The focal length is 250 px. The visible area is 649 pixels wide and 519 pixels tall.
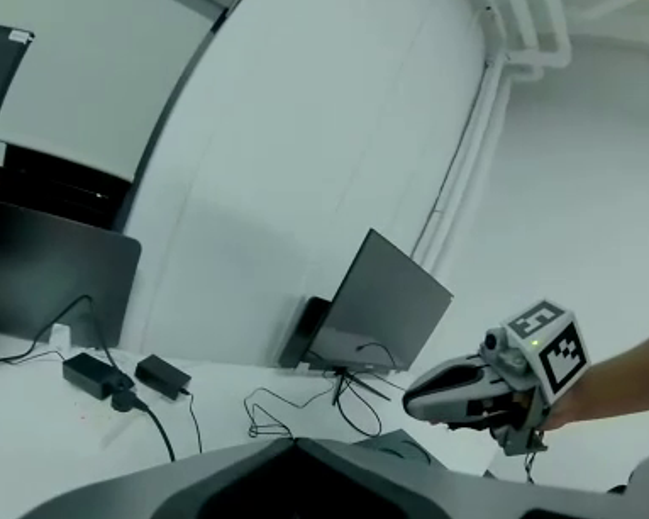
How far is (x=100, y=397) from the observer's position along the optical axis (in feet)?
0.819

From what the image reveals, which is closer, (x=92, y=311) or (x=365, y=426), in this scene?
(x=92, y=311)

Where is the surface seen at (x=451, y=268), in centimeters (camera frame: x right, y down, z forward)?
(69.3, 3.2, 135.8)

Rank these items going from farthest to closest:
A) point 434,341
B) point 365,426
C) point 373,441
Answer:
point 434,341
point 365,426
point 373,441

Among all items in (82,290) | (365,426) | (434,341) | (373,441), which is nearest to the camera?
(82,290)

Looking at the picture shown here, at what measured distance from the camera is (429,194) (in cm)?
118.8

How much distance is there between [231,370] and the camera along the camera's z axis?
58.2 centimetres

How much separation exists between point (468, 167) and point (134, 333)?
1.506 metres

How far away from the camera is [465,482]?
0.179 feet

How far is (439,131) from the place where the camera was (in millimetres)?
1129

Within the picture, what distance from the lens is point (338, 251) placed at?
2.941 feet

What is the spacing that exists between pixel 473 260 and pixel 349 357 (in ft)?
3.186

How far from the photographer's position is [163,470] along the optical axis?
5.3cm

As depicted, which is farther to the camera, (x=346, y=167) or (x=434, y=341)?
(x=434, y=341)

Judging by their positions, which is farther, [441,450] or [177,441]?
[441,450]

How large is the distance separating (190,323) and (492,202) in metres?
1.555

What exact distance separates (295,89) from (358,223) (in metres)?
0.468

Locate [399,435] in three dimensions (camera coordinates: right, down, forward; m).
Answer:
(0.228, 0.487, 0.613)

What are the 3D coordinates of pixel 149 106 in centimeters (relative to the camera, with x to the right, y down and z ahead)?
(-43.6, -42.9, 56.0)

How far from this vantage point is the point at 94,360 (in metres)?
0.286

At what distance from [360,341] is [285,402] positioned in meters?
0.284

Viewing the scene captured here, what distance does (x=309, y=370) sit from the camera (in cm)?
81.0

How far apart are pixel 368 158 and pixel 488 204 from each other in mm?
889
